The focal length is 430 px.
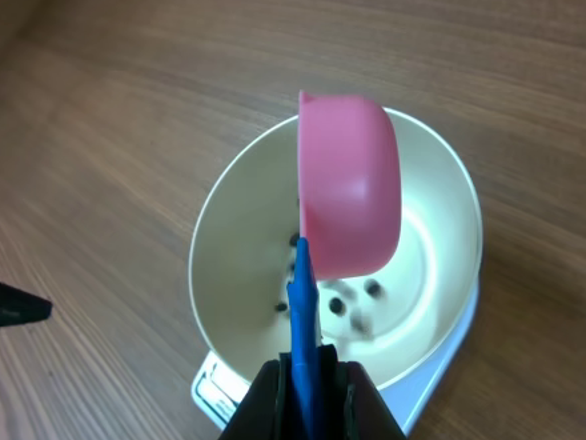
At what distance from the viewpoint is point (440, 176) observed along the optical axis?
0.784 feet

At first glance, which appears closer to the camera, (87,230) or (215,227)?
(215,227)

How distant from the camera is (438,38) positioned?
36.4cm

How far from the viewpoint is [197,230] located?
270 millimetres

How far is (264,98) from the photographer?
1.412ft

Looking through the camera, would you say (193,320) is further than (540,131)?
Yes

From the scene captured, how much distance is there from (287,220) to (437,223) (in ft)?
0.345

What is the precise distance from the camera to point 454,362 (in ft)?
0.888

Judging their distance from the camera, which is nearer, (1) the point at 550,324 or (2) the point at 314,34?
(1) the point at 550,324

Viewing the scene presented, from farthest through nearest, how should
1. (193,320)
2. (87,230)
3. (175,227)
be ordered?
(87,230), (175,227), (193,320)

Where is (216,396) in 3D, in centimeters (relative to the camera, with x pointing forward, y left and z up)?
(32.0, 5.6, -13.0)

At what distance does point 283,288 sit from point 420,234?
102 mm

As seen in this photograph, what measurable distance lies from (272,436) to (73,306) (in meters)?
0.445

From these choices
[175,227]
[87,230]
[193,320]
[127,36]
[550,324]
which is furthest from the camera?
[127,36]

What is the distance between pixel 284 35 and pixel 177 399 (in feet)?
1.185

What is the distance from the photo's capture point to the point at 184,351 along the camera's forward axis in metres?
0.368

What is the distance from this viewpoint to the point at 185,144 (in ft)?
1.502

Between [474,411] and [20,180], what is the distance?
589 mm

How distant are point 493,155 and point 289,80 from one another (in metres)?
0.210

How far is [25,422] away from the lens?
1.386 ft

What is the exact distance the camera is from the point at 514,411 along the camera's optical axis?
0.810 ft

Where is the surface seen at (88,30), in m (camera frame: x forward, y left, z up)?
(0.639, 0.294, 0.274)

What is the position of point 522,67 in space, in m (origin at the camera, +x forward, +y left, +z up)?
(0.320, -0.176, 0.117)
